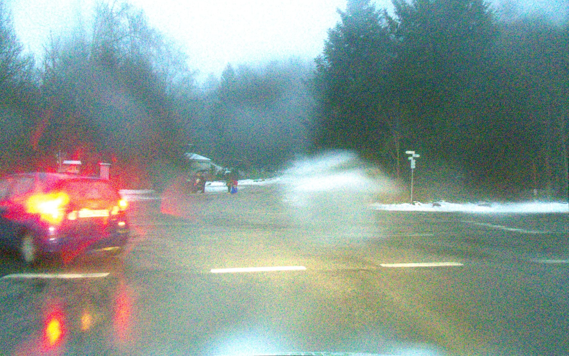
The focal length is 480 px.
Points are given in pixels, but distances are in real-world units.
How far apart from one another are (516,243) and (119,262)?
8.55 meters

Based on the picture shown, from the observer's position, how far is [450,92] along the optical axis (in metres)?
37.4

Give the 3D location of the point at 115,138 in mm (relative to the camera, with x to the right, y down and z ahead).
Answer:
(-14228, -2890, 39105)

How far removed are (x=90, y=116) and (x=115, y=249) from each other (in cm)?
3095

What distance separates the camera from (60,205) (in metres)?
7.43

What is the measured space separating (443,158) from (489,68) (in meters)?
9.73

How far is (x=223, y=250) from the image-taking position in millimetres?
9543

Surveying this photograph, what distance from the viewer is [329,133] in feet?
131

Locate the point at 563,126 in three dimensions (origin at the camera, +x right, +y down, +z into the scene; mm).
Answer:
(18162, -3077, 31707)

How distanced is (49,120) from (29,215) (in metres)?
25.9

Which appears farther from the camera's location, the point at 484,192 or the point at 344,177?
the point at 344,177

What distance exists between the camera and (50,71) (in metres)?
34.1

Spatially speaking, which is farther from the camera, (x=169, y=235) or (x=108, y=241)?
(x=169, y=235)

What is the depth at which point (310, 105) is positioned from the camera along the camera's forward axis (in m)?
43.6

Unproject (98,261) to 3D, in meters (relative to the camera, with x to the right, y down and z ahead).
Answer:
(-3.01, 1.29, 7.56)

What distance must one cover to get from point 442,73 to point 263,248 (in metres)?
33.6

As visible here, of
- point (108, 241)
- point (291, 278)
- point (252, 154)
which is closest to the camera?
point (291, 278)

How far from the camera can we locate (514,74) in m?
41.3

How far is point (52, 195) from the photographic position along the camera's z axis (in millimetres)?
7413

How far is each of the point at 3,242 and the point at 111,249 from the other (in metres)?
2.04

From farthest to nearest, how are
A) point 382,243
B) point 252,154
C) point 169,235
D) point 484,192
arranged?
point 252,154 > point 484,192 > point 169,235 > point 382,243

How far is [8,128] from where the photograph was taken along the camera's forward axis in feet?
89.4

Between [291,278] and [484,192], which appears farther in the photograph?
[484,192]
